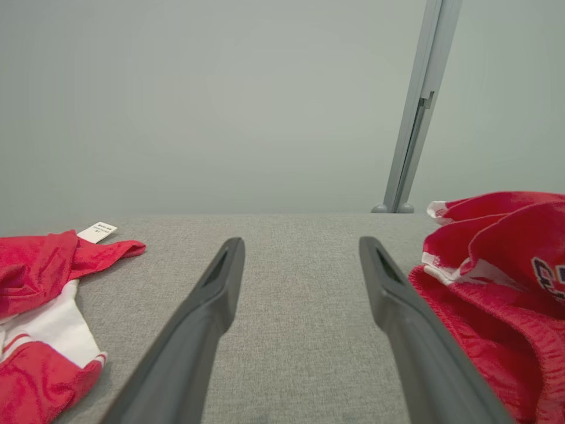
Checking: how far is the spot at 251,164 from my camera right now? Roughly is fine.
64 centimeters
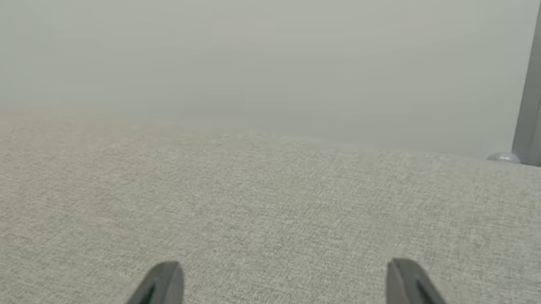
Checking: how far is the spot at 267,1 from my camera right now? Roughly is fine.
63 centimeters
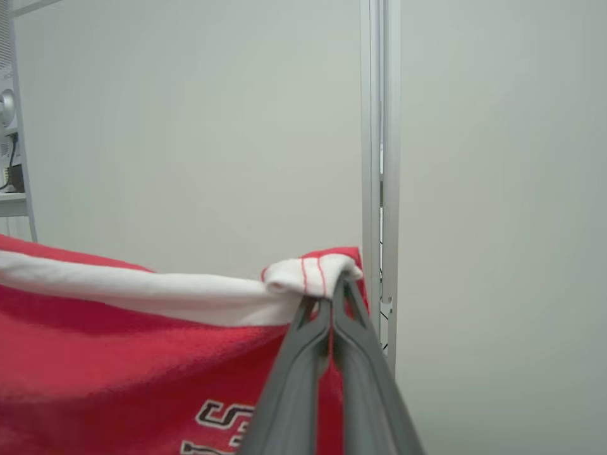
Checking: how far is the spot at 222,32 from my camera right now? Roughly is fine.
71 centimeters
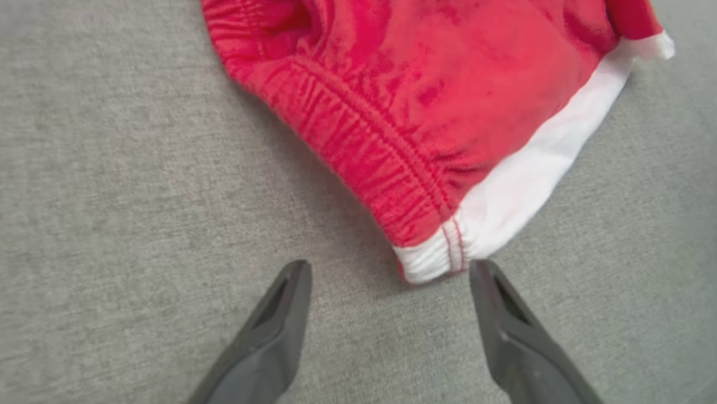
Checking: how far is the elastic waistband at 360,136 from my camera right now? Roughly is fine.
11 centimeters
